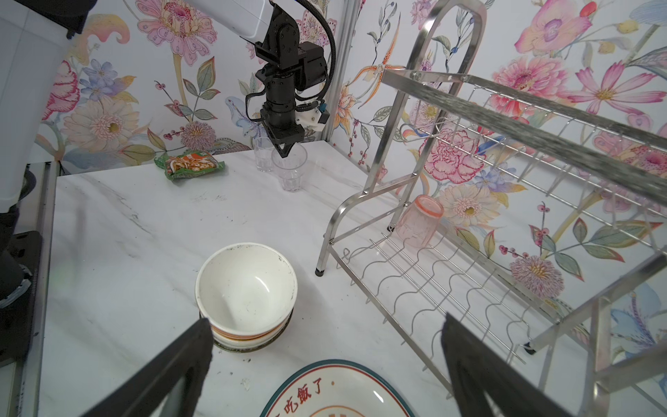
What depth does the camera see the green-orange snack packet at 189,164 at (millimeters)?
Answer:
547 mm
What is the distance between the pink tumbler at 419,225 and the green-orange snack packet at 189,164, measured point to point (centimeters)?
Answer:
52.0 cm
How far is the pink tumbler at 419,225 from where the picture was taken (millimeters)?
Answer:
447 mm
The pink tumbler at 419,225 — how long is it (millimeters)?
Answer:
102 mm
